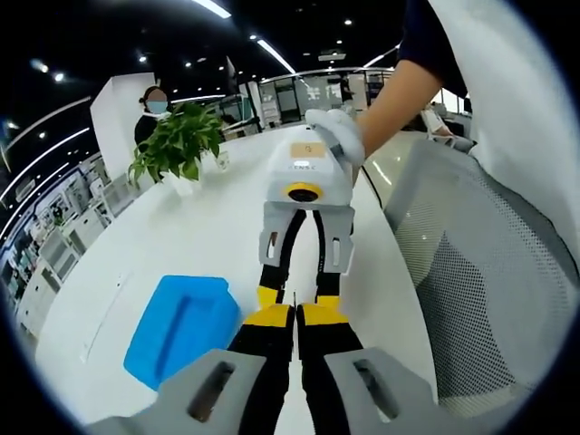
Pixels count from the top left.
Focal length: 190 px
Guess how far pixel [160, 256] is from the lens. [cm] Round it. 37 centimetres.
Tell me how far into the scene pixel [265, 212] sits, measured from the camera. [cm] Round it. 19 centimetres.
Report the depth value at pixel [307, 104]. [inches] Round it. 196 inches.
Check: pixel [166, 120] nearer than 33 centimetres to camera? No.
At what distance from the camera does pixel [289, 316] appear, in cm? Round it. 10 centimetres.
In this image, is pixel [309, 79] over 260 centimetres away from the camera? Yes.
